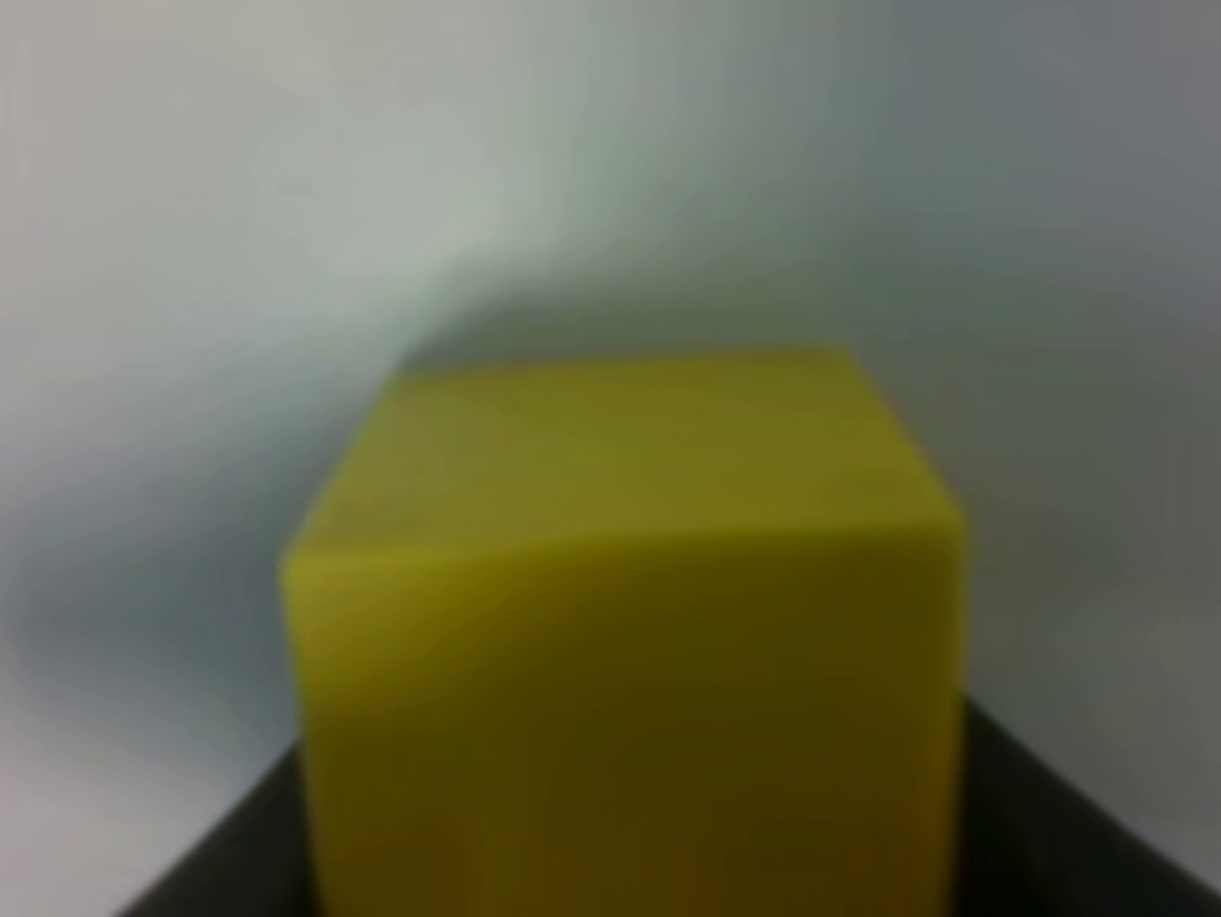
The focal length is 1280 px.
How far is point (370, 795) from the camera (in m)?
0.08
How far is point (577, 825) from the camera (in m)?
0.08
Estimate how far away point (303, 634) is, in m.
0.08
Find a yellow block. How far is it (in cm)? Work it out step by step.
Pixel: (632, 645)
Edge pixels: (290, 633), (962, 633)
Size in pixels = 962 − 290 = 672 px
True size ≈ 4.2 cm
Depth = focal length × true size / size in pixels = 1280 × 4.2 / 672 = 8.0 cm
